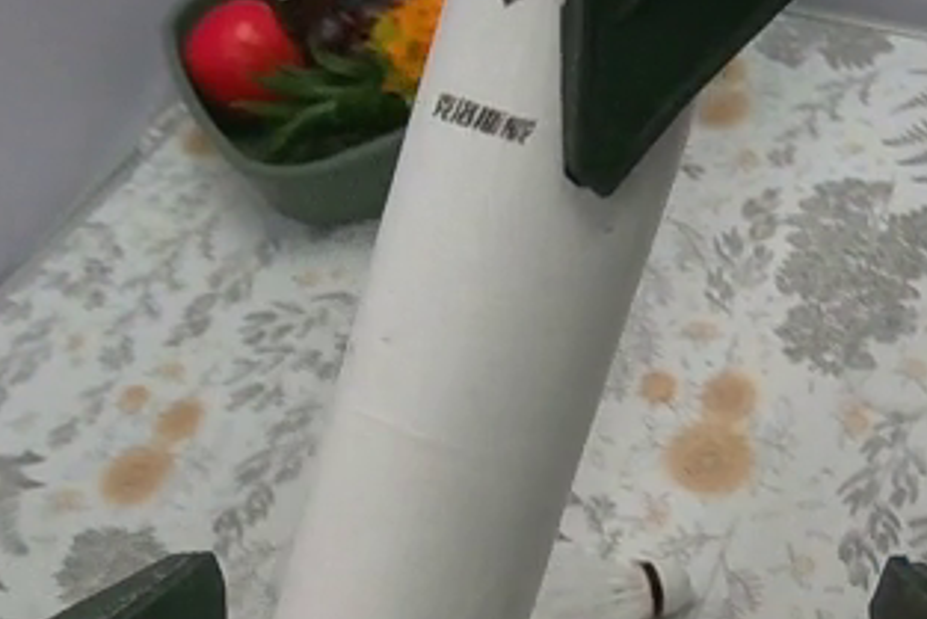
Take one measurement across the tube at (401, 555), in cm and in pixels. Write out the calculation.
Physical size: about 6.1 cm
Edge pixels: (300, 526), (533, 594)
Size in pixels = sqrt((533 - 300)^2 + (594 - 526)^2) = 243 px
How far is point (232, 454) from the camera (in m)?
0.640
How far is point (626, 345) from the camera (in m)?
0.648
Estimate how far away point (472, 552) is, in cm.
28.0
